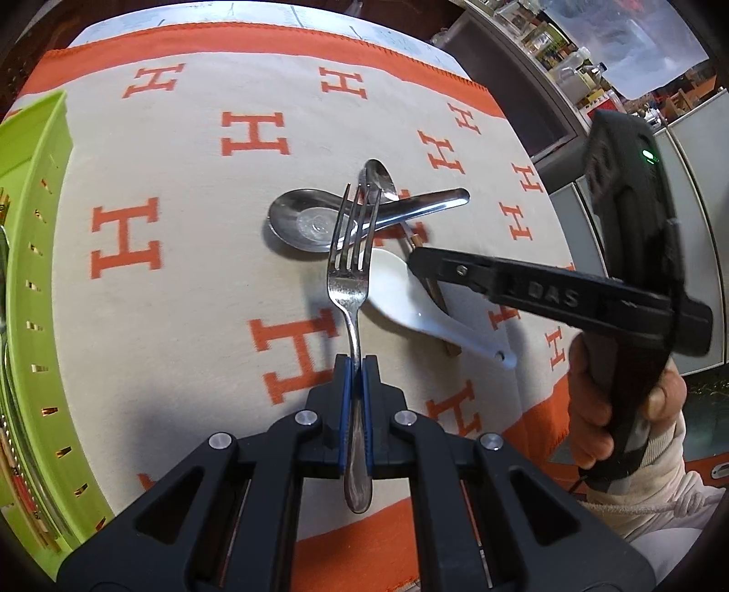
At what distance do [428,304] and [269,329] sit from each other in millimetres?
94

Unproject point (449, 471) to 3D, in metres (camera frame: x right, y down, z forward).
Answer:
(0.023, 0.045, 0.056)

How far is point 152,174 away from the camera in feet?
0.415

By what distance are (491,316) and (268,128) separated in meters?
0.224

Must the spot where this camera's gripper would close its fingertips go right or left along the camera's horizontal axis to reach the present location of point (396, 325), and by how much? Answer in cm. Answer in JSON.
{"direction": "right", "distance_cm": 2.4}

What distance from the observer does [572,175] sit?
0.535 meters

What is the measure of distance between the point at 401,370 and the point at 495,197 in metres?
0.214

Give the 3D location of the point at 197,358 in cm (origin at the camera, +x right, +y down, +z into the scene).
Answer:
(-7.8, 3.5, 11.8)

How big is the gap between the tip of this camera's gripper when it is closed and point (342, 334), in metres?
0.026

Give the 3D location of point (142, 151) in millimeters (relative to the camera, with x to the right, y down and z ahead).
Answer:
(-139, -88, 125)

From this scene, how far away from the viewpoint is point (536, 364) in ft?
0.735

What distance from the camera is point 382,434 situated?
2.94 inches

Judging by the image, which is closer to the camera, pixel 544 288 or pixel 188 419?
pixel 544 288

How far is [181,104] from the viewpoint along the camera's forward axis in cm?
14.3

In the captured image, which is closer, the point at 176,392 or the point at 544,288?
the point at 544,288

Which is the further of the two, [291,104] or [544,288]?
[291,104]

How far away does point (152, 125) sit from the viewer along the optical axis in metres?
0.131

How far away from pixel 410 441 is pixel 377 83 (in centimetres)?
30.6

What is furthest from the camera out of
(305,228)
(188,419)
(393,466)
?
(305,228)

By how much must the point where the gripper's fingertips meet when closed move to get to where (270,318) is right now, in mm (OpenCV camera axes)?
(-44, -19, 9)

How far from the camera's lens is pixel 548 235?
30.1 cm

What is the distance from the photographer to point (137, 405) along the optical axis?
3.83 inches

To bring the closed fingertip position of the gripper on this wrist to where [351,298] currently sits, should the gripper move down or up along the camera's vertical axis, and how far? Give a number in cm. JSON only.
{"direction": "up", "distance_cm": 3.0}

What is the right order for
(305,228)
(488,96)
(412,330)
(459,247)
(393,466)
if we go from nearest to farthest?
(393,466), (305,228), (412,330), (459,247), (488,96)

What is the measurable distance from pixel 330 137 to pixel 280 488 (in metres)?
0.210

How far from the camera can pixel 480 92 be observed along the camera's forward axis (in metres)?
0.349

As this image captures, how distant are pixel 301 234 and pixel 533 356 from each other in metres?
0.233
